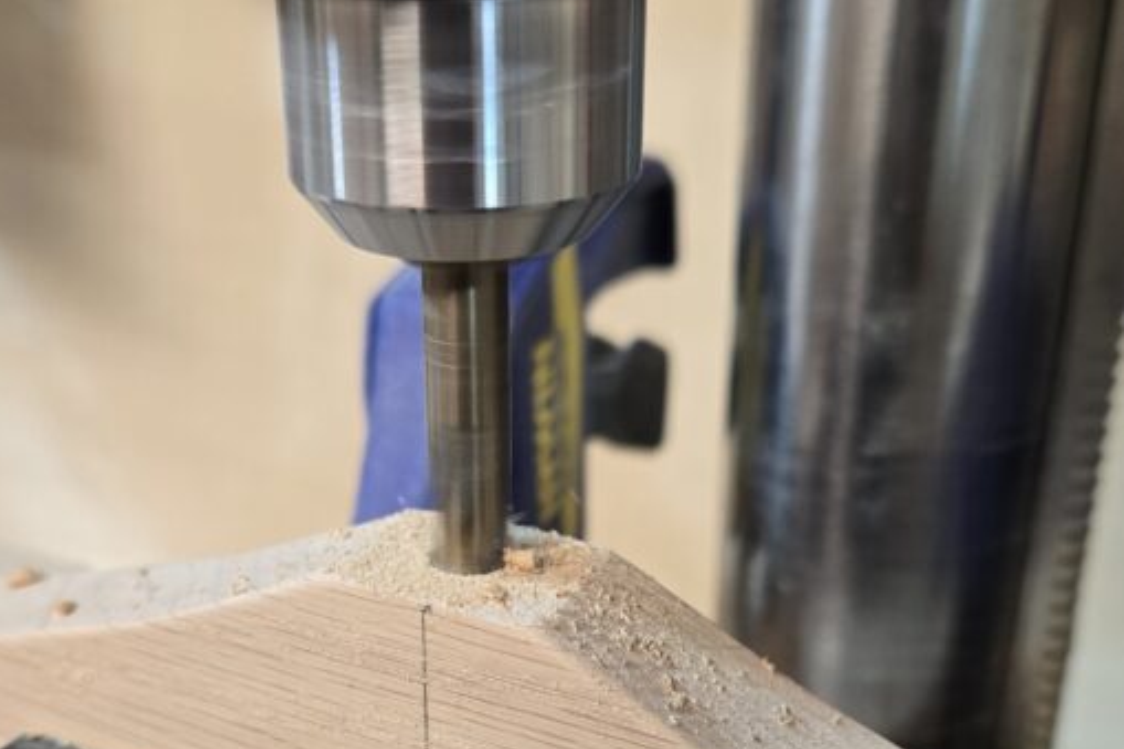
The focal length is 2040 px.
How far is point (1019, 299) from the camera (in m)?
0.263
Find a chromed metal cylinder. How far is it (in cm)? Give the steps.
Location: (462, 118)
Edge pixels: (290, 118), (639, 113)
Size in pixels = √((639 - 290)² + (118 - 113)²) = 349 px
Real size ≈ 3.1 cm
Depth = focal length × real size / size in pixels = 2040 × 3.1 / 349 = 18.1 cm
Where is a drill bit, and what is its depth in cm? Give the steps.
Location: (469, 412)
Edge pixels: (464, 261), (471, 575)
Size in pixels = √((471 - 464)² + (575 - 261)²) = 314 px
Real size ≈ 3.2 cm
Depth = focal length × real size / size in pixels = 2040 × 3.2 / 314 = 20.8 cm
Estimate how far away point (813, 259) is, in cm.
26.7
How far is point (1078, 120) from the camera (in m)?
0.253
